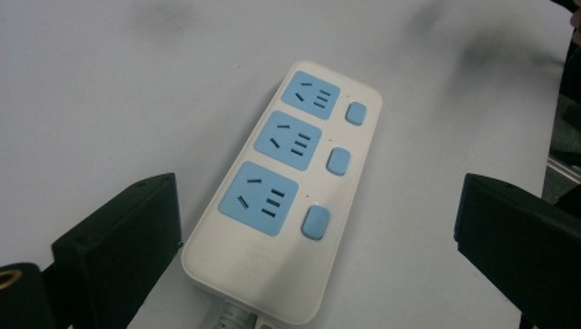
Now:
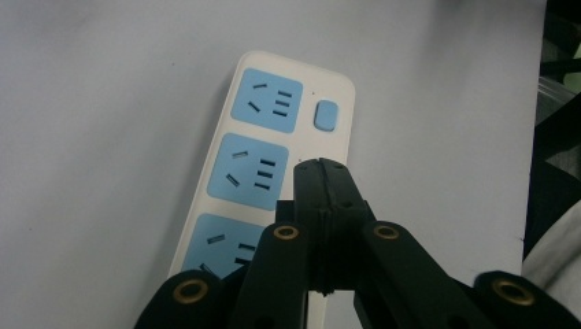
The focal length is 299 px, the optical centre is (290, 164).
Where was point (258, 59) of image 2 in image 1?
[308, 66]
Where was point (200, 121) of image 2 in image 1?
[253, 108]
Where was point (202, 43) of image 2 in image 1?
[264, 55]
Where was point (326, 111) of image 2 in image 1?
[357, 110]
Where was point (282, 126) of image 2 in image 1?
[320, 114]
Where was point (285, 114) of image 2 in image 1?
[323, 106]
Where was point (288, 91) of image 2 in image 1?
[328, 91]
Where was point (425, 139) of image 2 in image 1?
[440, 157]
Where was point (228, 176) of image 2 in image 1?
[271, 139]
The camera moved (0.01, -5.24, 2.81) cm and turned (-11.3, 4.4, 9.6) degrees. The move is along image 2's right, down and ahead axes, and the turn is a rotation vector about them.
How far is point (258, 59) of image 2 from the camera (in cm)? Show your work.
Match in image 1: (308, 66)
Lens distortion: small
Corrected for the turn = (308, 66) rotated by (11.3, -4.4, -9.6) degrees = (262, -4)
Disparity in y = -4 - 59 = -63 px
Pixels from centre = -4 - 164 = -168 px
Depth = (focal length * move down - pixels from centre * move ahead) / disparity = (299 * (-5.24) - (-168) * 2.81) / (-63) = (-1566.76 - (-472.08)) / (-63) = -1094.68 / (-63) = 17.4 cm
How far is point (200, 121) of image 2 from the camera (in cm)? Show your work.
Match in image 1: (253, 108)
Lens distortion: small
Corrected for the turn = (253, 108) rotated by (11.3, -4.4, -9.6) degrees = (212, 52)
Disparity in y = 52 - 121 = -69 px
Pixels from centre = 52 - 164 = -112 px
Depth = (focal length * move down - pixels from centre * move ahead) / disparity = (299 * (-5.24) - (-112) * 2.81) / (-69) = (-1566.76 - (-314.72)) / (-69) = -1252.04 / (-69) = 18.1 cm
